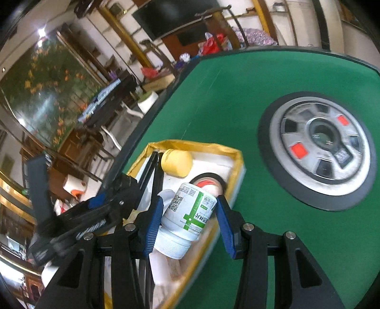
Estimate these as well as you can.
Is it the surface at <285, 100> or the surface at <290, 146> that's farther from the camera? Format: JSON
Answer: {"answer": "surface at <285, 100>"}
How far would I have to move to get from the green label @ <189, 214> to the surface at <141, 159> in a straight line? (in cm) Format: JSON
Answer: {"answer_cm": 20.6}
Estimate depth: the green label @ <189, 214>. (in cm) Format: JSON
Answer: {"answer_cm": 9.3}
How distant is the surface at <88, 92> from the surface at <285, 100>? (in cm) Format: JSON
Answer: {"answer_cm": 332.6}
Okay, the surface at <157, 148> versus the surface at <245, 165>: which one's closer to the camera? Format: JSON
Answer: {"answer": "surface at <245, 165>"}
